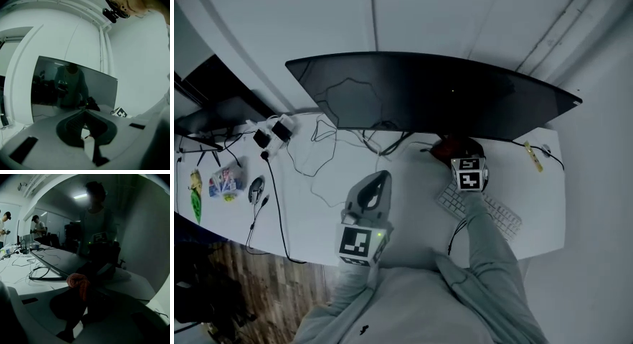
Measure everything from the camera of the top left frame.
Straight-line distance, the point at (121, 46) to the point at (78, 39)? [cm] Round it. Roughly 98 cm in a straight line.
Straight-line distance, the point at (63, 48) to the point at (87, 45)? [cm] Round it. Roughly 38 cm in a straight line.
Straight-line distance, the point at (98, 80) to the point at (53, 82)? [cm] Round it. Roughly 26 cm in a straight line.
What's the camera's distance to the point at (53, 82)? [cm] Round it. I'd say 21 cm.
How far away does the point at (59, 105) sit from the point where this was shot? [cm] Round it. Around 21 cm.
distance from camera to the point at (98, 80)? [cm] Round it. It's about 32 cm away.
